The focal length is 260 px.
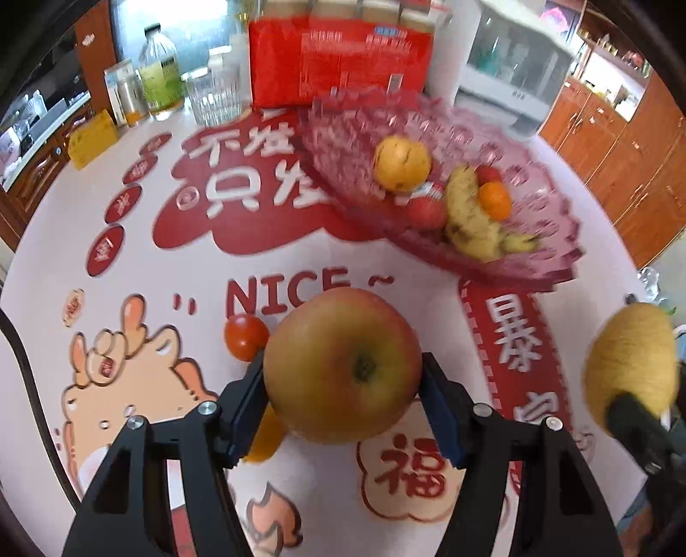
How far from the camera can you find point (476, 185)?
0.724 feet

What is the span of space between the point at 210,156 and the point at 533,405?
41.6 centimetres

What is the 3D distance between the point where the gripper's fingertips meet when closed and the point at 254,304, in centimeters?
8.1

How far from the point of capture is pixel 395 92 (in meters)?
0.242

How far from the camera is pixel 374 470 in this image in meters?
0.134

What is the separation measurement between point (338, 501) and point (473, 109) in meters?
0.575

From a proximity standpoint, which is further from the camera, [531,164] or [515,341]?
[531,164]

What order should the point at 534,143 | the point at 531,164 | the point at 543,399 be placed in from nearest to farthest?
the point at 543,399, the point at 531,164, the point at 534,143

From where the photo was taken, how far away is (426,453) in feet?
0.461

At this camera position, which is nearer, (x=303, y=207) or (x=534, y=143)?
(x=303, y=207)

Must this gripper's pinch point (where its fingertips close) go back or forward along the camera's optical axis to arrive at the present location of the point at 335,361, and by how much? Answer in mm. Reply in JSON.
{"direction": "back", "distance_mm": 47}

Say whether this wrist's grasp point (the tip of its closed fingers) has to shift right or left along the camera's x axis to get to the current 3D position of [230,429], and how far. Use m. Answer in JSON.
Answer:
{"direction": "left", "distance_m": 0.034}

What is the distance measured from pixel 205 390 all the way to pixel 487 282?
179 mm

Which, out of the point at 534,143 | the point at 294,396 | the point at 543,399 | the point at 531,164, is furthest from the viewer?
the point at 534,143

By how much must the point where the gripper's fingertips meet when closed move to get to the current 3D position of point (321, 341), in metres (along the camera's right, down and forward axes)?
(-0.006, -0.018, -0.046)

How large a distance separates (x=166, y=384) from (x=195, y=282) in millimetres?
80

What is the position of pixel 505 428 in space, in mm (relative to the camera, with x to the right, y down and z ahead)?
(51, 43, 62)

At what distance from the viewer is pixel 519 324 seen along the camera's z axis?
192 mm

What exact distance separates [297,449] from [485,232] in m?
0.186

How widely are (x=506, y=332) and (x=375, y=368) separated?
0.159 metres

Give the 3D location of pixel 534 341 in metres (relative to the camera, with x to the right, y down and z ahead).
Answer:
(0.172, 0.045, 0.185)

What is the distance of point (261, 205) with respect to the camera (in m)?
0.222

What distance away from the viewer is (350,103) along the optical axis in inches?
8.93

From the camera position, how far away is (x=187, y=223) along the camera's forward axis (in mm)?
207

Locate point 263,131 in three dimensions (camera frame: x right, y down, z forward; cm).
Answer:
(-10.1, -20.9, 28.9)

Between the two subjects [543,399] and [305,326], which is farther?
[543,399]

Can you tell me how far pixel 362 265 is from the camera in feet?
0.664
